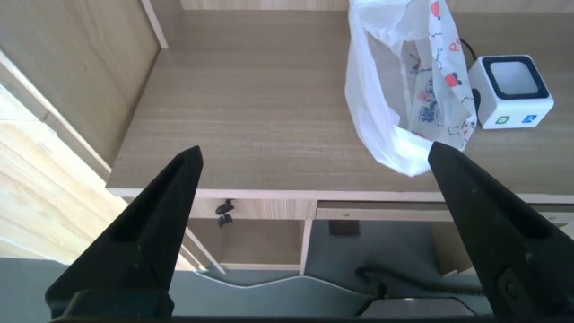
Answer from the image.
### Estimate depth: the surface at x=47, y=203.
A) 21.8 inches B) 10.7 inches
A

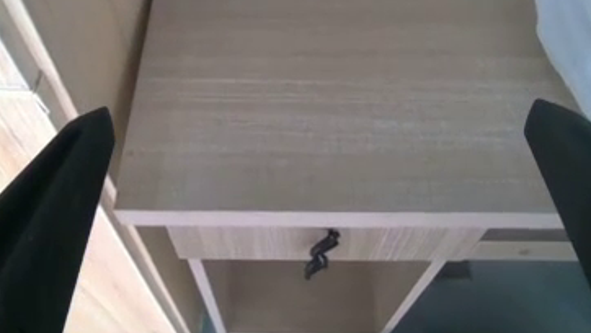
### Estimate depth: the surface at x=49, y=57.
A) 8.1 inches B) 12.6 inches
B

